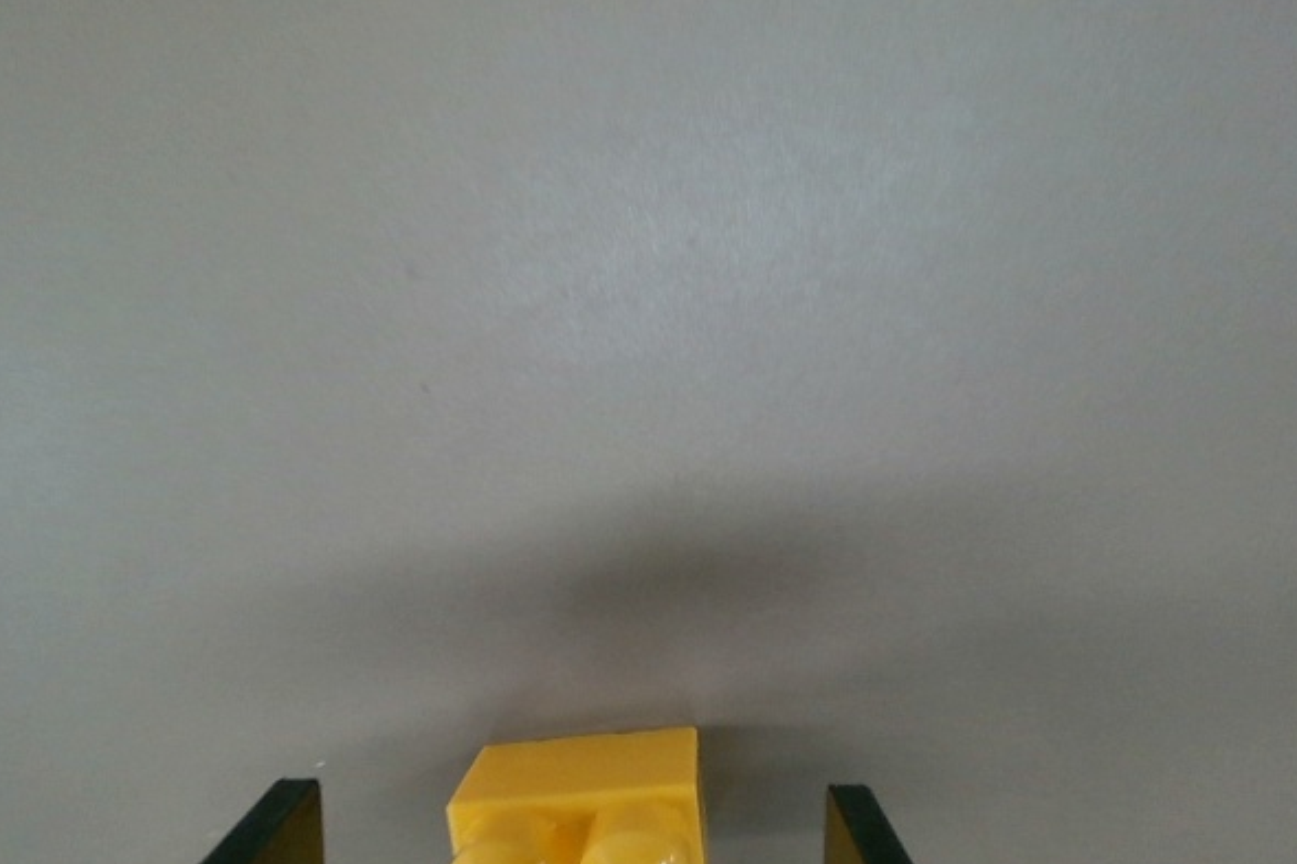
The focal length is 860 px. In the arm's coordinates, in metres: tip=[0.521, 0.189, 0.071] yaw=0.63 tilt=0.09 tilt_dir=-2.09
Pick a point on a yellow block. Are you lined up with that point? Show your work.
Yellow block: at (563, 823)
Where the gripper would land: (617, 668)
Gap right in the image ≈ -0.010 m
Gap up in the image ≈ -0.027 m
Image right, in the arm's axes = (cos(yaw), sin(yaw)) = (cos(0.63), sin(0.63)) = (0.808, 0.589)
Image up, in the arm's axes = (-sin(yaw), cos(yaw)) = (-0.589, 0.808)
Move = gap right * image right + gap up * image up = -0.010 * (0.808, 0.589) + (-0.027) * (-0.589, 0.808) = (0.008, -0.028) m
Target = tip + move = (0.521, 0.189) + (0.008, -0.028) = (0.529, 0.161) m
Distance to move = sqrt(0.008^2 + (-0.028)^2) = 0.029 m
Lined up (within 0.02 m)? 0.029 >= 0.02, so no
